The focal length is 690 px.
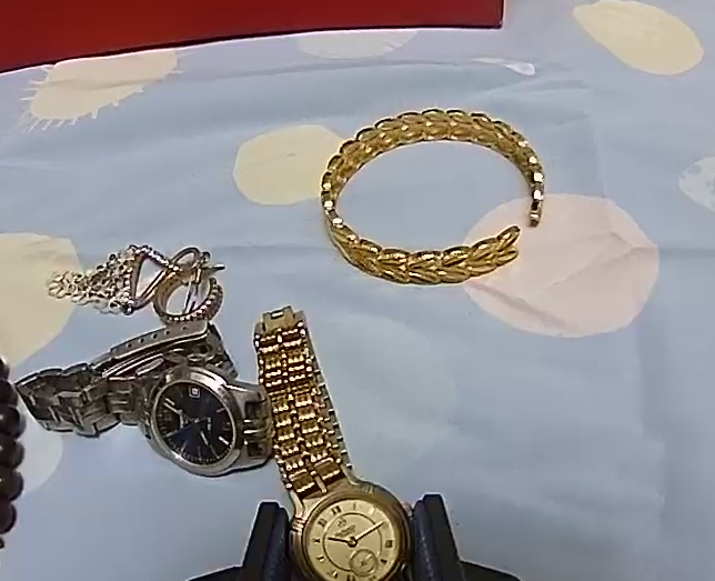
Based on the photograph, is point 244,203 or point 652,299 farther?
point 244,203

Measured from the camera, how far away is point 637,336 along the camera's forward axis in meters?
0.143

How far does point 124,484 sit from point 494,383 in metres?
0.083

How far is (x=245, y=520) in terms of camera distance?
5.09 inches

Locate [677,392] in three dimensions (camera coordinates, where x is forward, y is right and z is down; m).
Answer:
(0.133, 0.068, 0.021)

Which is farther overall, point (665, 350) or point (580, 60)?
point (580, 60)

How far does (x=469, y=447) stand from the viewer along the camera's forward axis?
0.133 m

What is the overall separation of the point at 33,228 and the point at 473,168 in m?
0.131

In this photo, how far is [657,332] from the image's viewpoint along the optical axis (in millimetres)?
143

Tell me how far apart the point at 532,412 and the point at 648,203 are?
0.070m

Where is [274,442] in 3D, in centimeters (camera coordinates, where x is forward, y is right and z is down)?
(13.2, -1.6, 3.0)

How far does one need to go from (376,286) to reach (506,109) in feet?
0.242

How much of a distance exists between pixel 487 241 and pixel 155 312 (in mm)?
82

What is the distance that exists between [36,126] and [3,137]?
0.014m

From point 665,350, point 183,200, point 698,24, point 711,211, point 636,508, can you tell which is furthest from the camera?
point 698,24

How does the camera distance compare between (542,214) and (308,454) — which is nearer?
(308,454)

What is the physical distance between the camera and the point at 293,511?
4.86 inches

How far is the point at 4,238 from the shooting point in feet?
0.628

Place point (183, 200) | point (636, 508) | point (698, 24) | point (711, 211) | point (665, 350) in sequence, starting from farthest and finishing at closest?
point (698, 24) > point (183, 200) > point (711, 211) > point (665, 350) > point (636, 508)

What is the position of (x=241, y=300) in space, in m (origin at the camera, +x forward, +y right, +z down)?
(0.163, -0.028, 0.002)

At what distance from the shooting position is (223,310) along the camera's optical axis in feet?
0.530

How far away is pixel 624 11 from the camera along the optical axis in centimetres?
22.5

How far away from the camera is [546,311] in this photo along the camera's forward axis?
5.92 inches
